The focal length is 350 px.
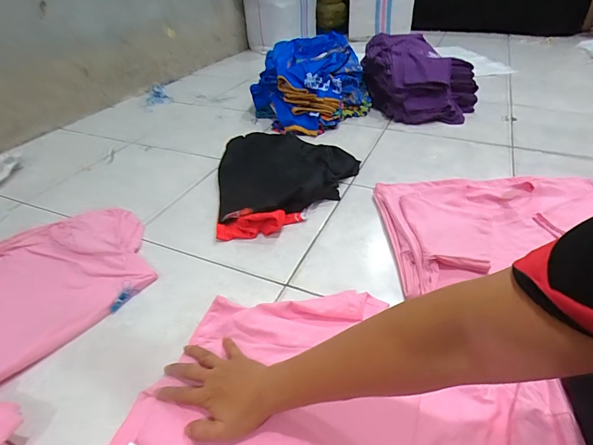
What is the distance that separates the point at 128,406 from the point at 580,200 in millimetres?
993

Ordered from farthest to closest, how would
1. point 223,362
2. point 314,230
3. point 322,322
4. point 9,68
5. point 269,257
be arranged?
point 9,68, point 314,230, point 269,257, point 322,322, point 223,362

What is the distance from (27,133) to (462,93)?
1748mm

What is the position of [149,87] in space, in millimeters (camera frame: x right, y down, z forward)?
(-782, -713, 1878)

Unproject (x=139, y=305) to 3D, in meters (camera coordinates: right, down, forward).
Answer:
(-0.290, 0.154, 0.656)

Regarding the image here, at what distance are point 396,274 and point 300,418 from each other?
1.079 feet

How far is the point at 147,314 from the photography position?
641 mm

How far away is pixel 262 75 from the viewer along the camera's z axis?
1351mm

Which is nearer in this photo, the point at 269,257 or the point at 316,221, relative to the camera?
the point at 269,257

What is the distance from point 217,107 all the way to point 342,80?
0.588m

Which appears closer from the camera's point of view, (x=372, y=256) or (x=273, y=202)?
(x=372, y=256)

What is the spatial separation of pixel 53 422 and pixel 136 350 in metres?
0.135

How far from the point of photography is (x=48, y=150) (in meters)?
1.265

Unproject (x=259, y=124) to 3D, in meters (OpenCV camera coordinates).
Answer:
(-0.142, -0.381, 1.373)

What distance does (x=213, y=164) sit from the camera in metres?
1.101

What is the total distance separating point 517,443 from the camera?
1.345 ft

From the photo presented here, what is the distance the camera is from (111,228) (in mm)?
808

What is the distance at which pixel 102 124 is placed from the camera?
143.9 cm

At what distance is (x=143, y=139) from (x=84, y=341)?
2.924 ft

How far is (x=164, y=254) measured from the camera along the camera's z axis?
769 mm

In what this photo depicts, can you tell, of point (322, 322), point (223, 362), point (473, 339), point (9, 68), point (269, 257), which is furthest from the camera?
point (9, 68)

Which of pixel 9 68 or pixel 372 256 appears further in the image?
pixel 9 68

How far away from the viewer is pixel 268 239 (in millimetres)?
787
